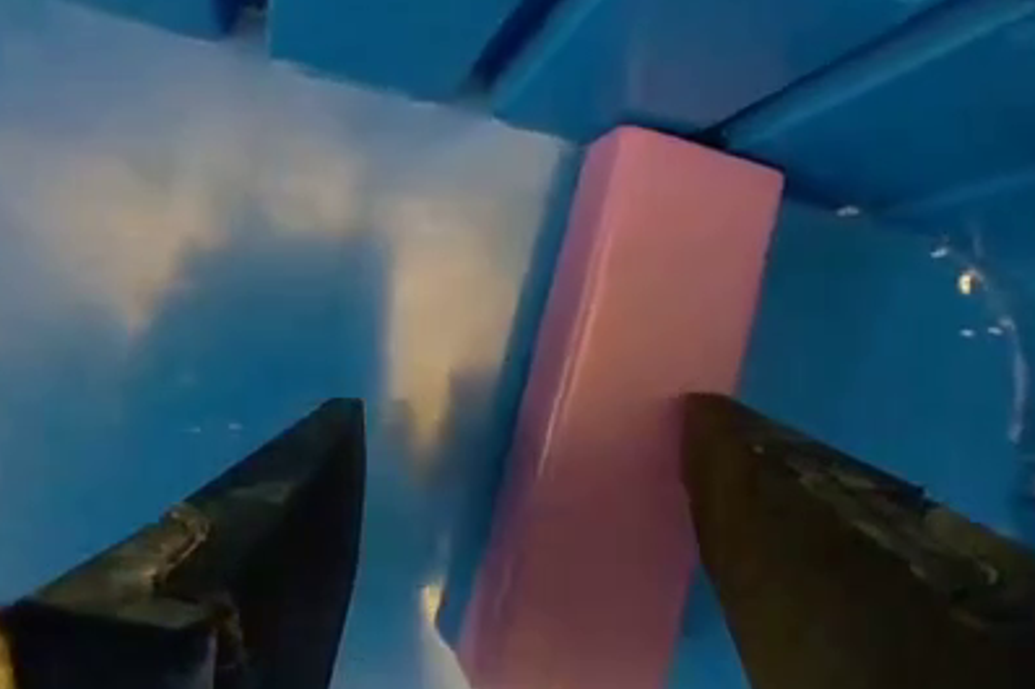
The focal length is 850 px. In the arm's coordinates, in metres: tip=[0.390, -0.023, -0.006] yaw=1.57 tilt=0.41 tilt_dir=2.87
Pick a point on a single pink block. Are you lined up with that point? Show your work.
Single pink block: pixel (620, 414)
Spot straight below the gripper: (533, 437)
Offset right in the image: about 0.010 m
Offset up in the image: about 0.003 m
Image right, in the arm's axes = (cos(yaw), sin(yaw)) = (cos(1.57), sin(1.57)) = (0.001, 1.000)
Image up, in the arm's axes = (-sin(yaw), cos(yaw)) = (-1.000, 0.001)
Move = offset right * image right + offset up * image up = 0.010 * (0.001, 1.000) + 0.003 * (-1.000, 0.001) = (-0.003, 0.010) m
Goal = tip + move = (0.390, -0.023) + (-0.003, 0.010) = (0.387, -0.013) m
Length of the move = sqrt((-0.003)^2 + 0.010^2) = 0.010 m
Lined up (within 0.02 m)? 0.010 < 0.02, so yes
